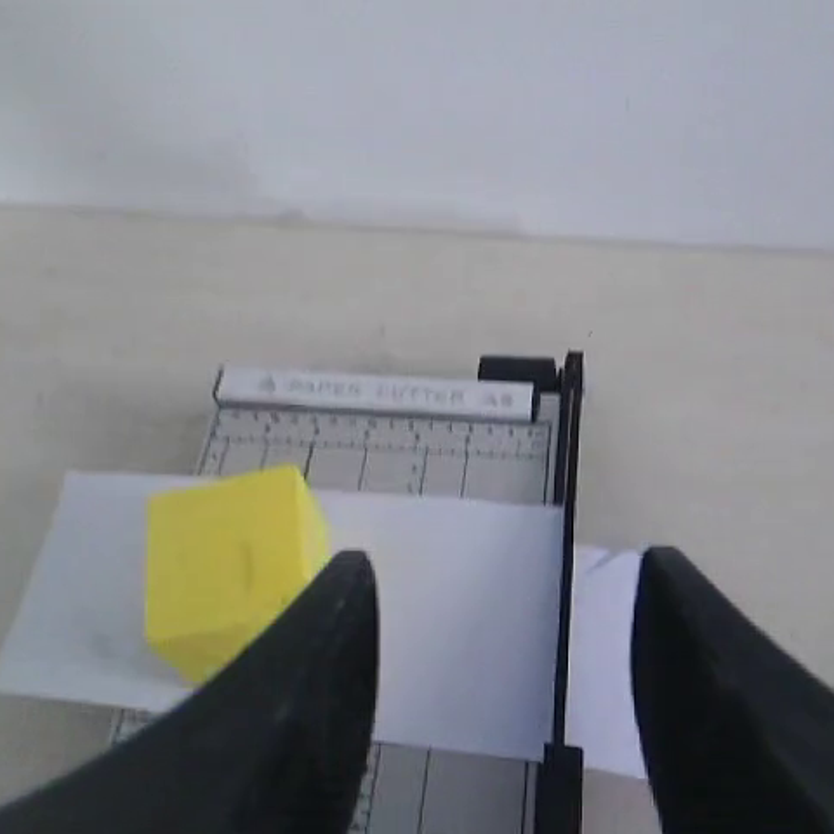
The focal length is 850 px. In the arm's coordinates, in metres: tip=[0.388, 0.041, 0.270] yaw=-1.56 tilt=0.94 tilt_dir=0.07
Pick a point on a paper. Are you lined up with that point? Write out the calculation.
Paper: at (600, 695)
Where the gripper would land if lowered straight down: (548, 823)
Error right in the picture: about 0.023 m
Error up in the picture: about 0.048 m
Picture right, in the arm's axes = (cos(yaw), sin(yaw)) = (cos(-1.56), sin(-1.56)) = (0.011, -1.000)
Picture up, in the arm's axes = (-sin(yaw), cos(yaw)) = (1.000, 0.011)
Move = error right * picture right + error up * picture up = 0.023 * (0.011, -1.000) + 0.048 * (1.000, 0.011) = (0.048, -0.022) m
Target = tip + move = (0.388, 0.041) + (0.048, -0.022) = (0.436, 0.019) m
Distance to move = sqrt(0.048^2 + (-0.022)^2) = 0.053 m
Lined up (within 0.02 m)? 0.053 >= 0.02, so no
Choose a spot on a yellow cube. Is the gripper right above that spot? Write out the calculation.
Yellow cube: at (237, 546)
Where the gripper would land if lowered straight down: (548, 823)
Error right in the picture: about -0.117 m
Error up in the picture: about 0.089 m
Picture right, in the arm's axes = (cos(yaw), sin(yaw)) = (cos(-1.56), sin(-1.56)) = (0.011, -1.000)
Picture up, in the arm's axes = (-sin(yaw), cos(yaw)) = (1.000, 0.011)
Move = error right * picture right + error up * picture up = -0.117 * (0.011, -1.000) + 0.089 * (1.000, 0.011) = (0.088, 0.118) m
Target = tip + move = (0.388, 0.041) + (0.088, 0.118) = (0.476, 0.159) m
Distance to move = sqrt(0.088^2 + 0.118^2) = 0.147 m
Lined up (within 0.02 m)? 0.147 >= 0.02, so no
